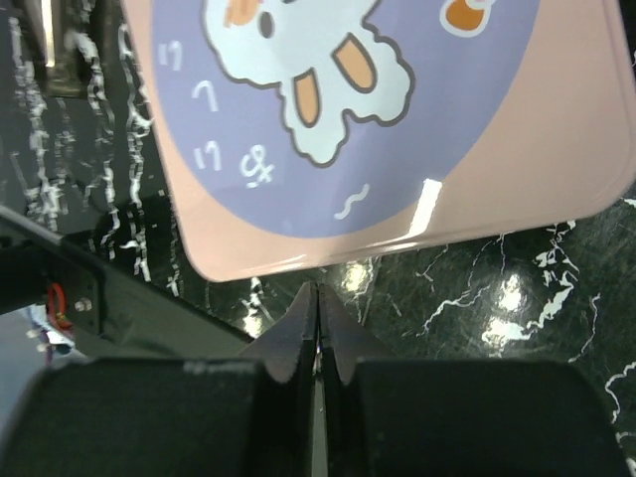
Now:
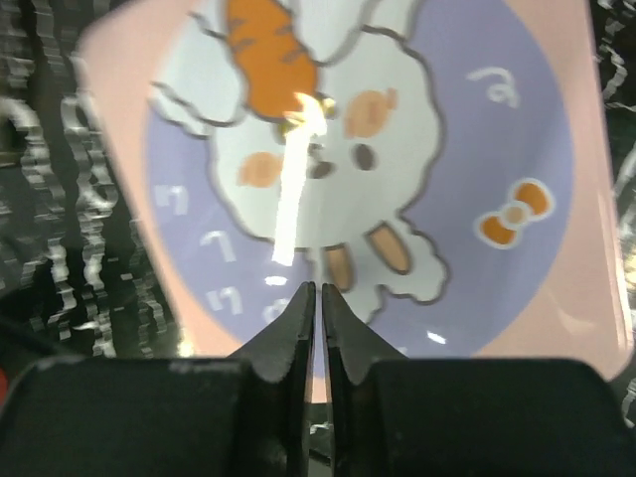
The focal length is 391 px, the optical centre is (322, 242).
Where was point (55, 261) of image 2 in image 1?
[108, 182]
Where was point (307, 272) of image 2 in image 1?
[279, 109]
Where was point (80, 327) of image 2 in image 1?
[125, 246]
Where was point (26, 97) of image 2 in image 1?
[89, 29]
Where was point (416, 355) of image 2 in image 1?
[386, 190]
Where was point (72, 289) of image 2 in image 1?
[117, 210]
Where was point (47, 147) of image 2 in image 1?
[102, 75]
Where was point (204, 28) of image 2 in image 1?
out of view
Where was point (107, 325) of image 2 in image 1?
[143, 244]
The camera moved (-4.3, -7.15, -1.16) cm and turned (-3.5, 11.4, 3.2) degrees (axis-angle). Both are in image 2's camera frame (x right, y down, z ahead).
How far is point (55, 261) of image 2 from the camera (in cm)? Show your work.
In image 1: (108, 182)
Lens distortion: small
With the camera's turn undone = (108, 182) rotated by (3.5, -11.4, -3.2) degrees = (-15, 163)
Disparity in y = 163 - 261 = -98 px
Pixels from centre = 163 - 242 = -79 px
Depth = (focal length · move down - pixels from centre · move ahead) / disparity = (391 · (-7.15) - (-79) · (-1.16)) / (-98) = (-2795.65 - 91.64) / (-98) = -2887.29 / (-98) = 29.5 cm
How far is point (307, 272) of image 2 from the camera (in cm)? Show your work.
In image 1: (279, 109)
Lens distortion: small
With the camera's turn undone = (279, 109) rotated by (3.5, -11.4, -3.2) degrees = (187, 80)
Disparity in y = 80 - 272 = -192 px
Pixels from centre = 80 - 242 = -162 px
Depth = (focal length · move down - pixels from centre · move ahead) / disparity = (391 · (-7.15) - (-162) · (-1.16)) / (-192) = (-2795.65 - 187.92) / (-192) = -2983.57 / (-192) = 15.5 cm
